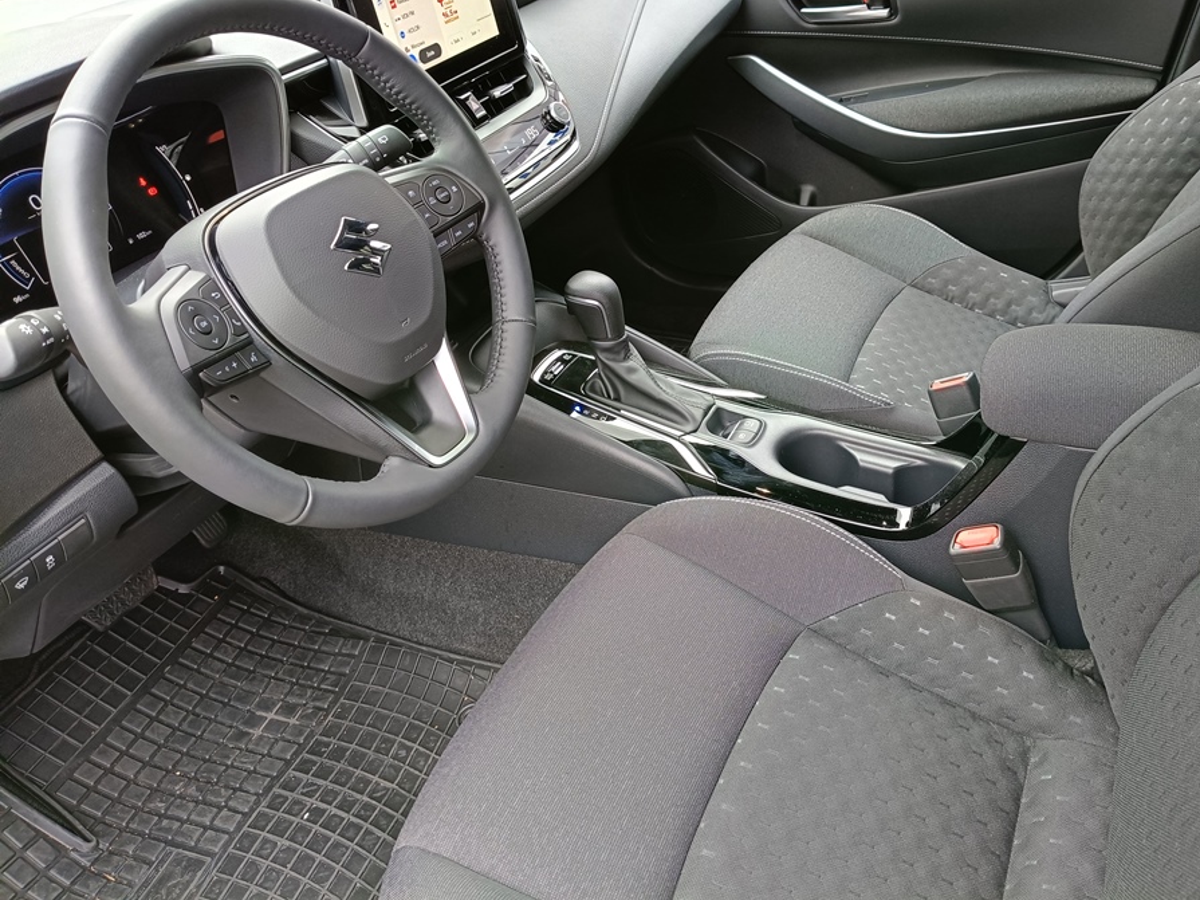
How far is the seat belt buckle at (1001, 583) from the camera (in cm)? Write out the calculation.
Opposite edges: (983, 524), (1045, 643)
True span: about 11.9 cm
Span in the image = sqrt((1045 - 983)^2 + (643 - 524)^2) = 134 px
Focal length: about 1030 px
Distance from the camera = focal length * true span / span in the image = 1030 * 11.9 / 134 = 91.5 cm
